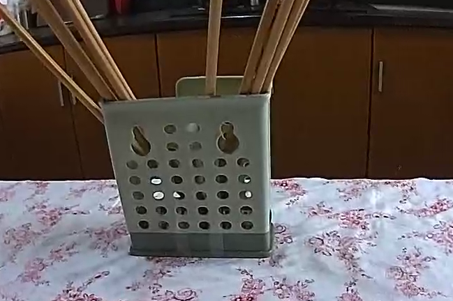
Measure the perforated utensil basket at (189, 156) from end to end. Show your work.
Real span ≈ 15.3 cm
Endpoints: (185, 79), (190, 256)
Span in pixels = √((190 − 185)² + (256 − 79)²) = 177 px
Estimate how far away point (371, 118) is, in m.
1.501
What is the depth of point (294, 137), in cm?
153.6
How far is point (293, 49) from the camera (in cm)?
140.0
